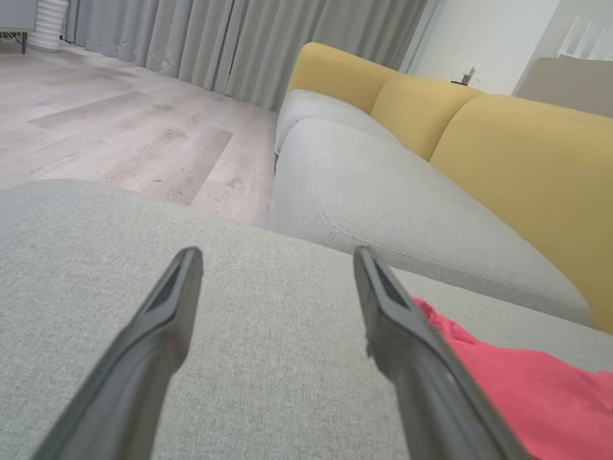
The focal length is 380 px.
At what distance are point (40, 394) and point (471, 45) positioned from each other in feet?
8.701

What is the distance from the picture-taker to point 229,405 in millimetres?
201

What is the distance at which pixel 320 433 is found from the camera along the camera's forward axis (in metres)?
0.206

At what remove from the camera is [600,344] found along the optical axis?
1.477 feet

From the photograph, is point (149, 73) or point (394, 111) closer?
point (394, 111)

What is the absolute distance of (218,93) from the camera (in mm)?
3368

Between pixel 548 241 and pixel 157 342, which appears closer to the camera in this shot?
pixel 157 342

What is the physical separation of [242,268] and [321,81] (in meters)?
2.617

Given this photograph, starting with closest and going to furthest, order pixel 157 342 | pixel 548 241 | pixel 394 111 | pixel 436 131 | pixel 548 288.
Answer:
pixel 157 342 → pixel 548 288 → pixel 548 241 → pixel 436 131 → pixel 394 111

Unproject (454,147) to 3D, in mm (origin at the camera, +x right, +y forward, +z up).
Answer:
(563, 1497, 317)

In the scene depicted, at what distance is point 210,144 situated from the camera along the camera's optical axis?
1.931 m

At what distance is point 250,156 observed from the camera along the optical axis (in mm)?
1974

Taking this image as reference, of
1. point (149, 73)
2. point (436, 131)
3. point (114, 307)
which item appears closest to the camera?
point (114, 307)

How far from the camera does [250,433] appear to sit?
0.191 m

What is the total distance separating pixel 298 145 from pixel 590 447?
107.5cm

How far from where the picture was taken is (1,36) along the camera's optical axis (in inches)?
94.62

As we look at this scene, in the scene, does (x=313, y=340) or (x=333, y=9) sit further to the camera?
(x=333, y=9)

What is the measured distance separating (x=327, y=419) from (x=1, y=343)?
182 millimetres

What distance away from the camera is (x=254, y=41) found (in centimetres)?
332.4

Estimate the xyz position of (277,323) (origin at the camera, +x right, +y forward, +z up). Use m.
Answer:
(-0.021, 0.273, -0.067)

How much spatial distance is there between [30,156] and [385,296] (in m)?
1.410

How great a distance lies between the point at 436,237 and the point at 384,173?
0.978 ft

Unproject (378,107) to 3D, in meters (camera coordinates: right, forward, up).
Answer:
(0.479, 2.605, 0.831)
